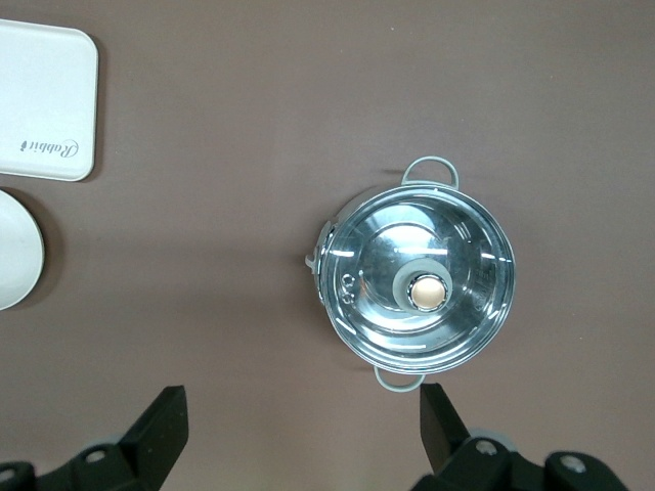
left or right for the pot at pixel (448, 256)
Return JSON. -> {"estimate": "right"}
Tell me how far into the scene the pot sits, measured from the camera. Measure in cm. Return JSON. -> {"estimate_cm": 55}
